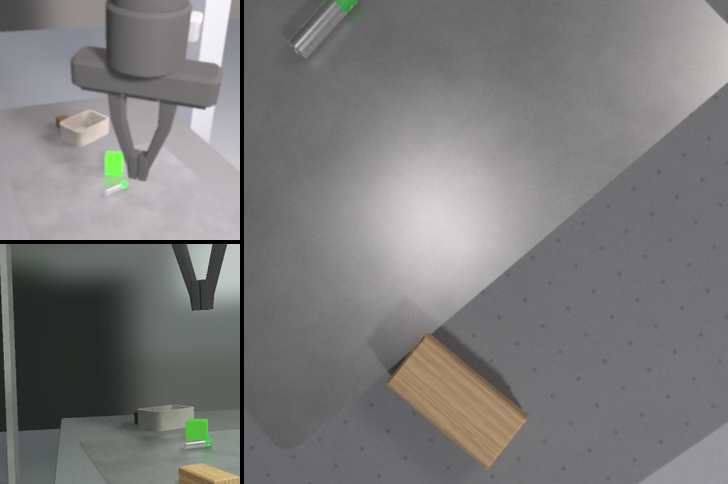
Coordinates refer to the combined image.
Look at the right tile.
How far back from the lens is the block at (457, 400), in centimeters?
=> about 32.7cm
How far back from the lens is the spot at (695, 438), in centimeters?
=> about 34.9cm
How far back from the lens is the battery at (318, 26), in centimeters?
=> about 36.2cm
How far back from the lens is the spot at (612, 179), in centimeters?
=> about 36.5cm
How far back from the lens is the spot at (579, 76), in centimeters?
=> about 37.1cm
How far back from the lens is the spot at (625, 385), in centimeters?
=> about 35.3cm
